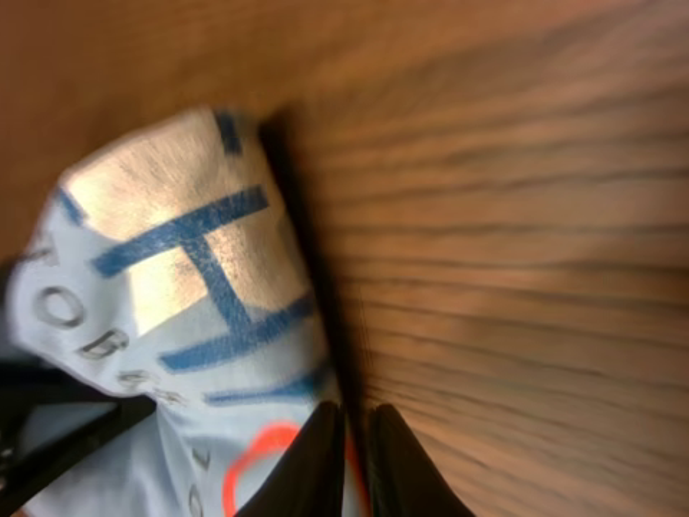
I'd like the distance from the camera to the point at x=32, y=76.
1: 24.8 centimetres
2: 46.4 centimetres

1

Between the point at x=662, y=121 and the point at x=494, y=259, which is at greater depth?
1: the point at x=662, y=121
2: the point at x=494, y=259

2

Which lies at the greater depth: the point at x=201, y=148 or the point at x=553, y=147?
1: the point at x=201, y=148
2: the point at x=553, y=147

1

distance from camera to the point at x=616, y=388?
1: 25.2 centimetres
2: 16.7 centimetres
3: 11.1 centimetres

3

Guess how far the point at x=488, y=106 is from the lens.
1: 11.4 centimetres
2: 7.8 centimetres

1

